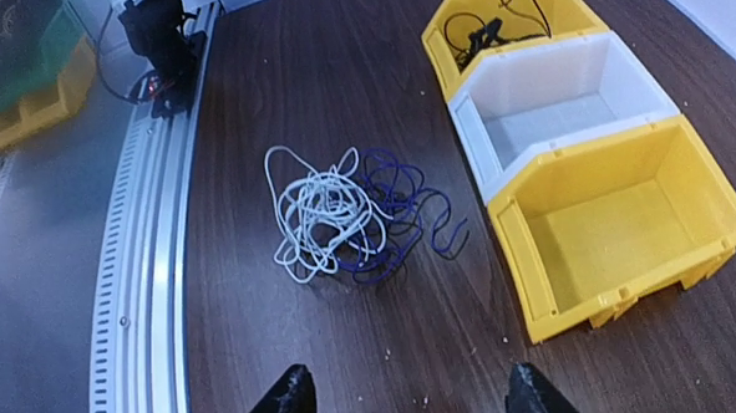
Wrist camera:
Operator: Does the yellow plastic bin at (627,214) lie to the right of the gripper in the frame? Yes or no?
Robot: yes
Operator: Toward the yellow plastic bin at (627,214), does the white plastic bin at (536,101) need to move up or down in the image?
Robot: down
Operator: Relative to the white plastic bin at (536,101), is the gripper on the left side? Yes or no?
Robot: yes
